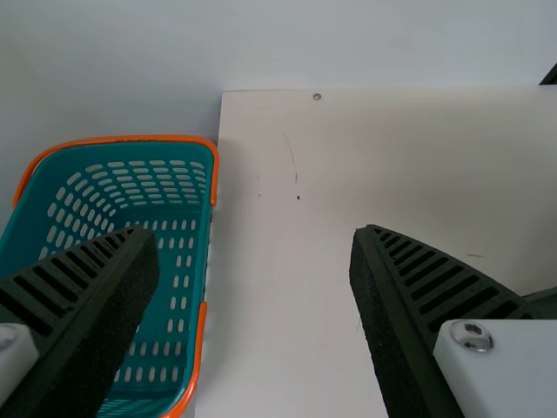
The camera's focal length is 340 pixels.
From the camera, how far is the basket at (181, 270)? (Unit: inches)

The distance from the camera to the basket at (181, 270) is 22.1 inches.

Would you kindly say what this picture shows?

It shows an open robot gripper above a mostly bare white surface, with a teal and orange basket off to the left.

Need depth of the surface at (30, 151) from the camera. (Unit: inches)

Relative to the camera, the surface at (30, 151) sits at a depth of 22.8 inches.

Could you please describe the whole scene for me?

A teal plastic basket with an orange rim sits on the left, beside a plain white surface with a few small marks and scratches. Behind them is a pale wall. Two dark, ridged gripper fingers reach in from the lower left and lower right.

What's the depth to the surface at (533, 72)? (Unit: inches)

The distance between the camera and the surface at (533, 72) comes out to 22.7 inches.

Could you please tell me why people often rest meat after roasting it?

Resting helps the meat keep more of its juices when it is sliced.

Identify whichever of the surface at (459, 114) and the surface at (385, 204) lies farther from the camera.

Out of the surface at (459, 114) and the surface at (385, 204), the one further from the camera is the surface at (459, 114).

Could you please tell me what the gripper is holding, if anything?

Nothing; it appears empty.

